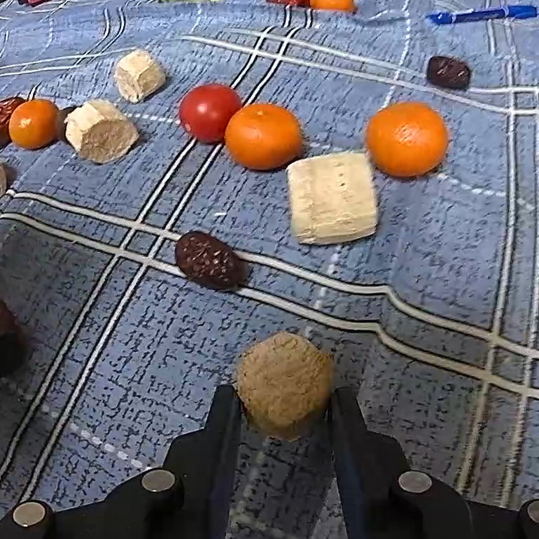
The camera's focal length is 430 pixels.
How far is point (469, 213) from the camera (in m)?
0.168
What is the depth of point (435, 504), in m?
0.067
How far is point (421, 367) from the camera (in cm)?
13.6
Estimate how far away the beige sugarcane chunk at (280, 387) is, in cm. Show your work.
True size ≈ 2.9 cm
Edge pixels: (265, 432), (299, 335)
Size in pixels = sqrt((299 - 265)^2 + (432 - 335)^2) = 103 px
Distance = focal length * true size / size in pixels = 430 * 2.9 / 103 = 12.1 cm
